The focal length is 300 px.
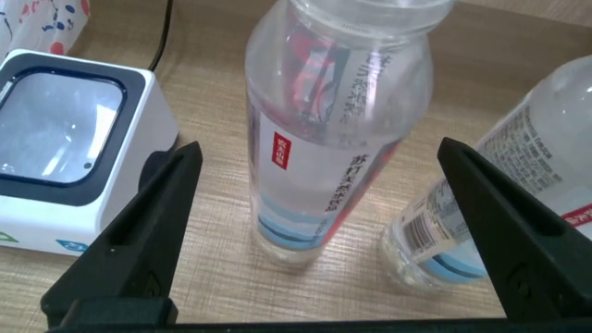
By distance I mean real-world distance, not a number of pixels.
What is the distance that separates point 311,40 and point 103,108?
158mm

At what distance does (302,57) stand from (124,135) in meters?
0.140

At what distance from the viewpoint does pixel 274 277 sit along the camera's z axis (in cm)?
20.8

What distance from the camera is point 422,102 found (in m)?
0.089

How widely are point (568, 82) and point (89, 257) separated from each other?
147 millimetres

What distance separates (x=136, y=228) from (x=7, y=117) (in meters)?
0.153

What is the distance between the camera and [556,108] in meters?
0.094

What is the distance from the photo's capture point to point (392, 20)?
0.223ft

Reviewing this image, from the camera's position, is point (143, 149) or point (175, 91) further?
point (175, 91)

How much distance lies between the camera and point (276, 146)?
96 millimetres

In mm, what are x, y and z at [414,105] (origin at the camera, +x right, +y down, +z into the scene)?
(35, -17, 87)

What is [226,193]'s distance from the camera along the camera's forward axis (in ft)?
0.773

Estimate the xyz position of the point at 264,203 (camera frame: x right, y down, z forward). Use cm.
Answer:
(-1.4, 1.7, 13.6)

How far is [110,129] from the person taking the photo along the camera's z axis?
17.4 centimetres

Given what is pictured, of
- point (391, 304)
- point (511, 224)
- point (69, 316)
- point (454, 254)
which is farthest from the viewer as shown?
point (391, 304)

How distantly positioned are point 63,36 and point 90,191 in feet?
0.616

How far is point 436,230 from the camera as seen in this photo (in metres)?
0.157

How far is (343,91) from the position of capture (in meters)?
0.079

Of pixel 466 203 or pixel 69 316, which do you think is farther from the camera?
pixel 466 203

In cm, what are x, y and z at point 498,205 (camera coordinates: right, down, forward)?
(6.0, 1.2, 8.7)

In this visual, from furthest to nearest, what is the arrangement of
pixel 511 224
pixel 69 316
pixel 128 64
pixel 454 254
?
pixel 128 64, pixel 454 254, pixel 511 224, pixel 69 316

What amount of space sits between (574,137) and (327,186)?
0.076 m
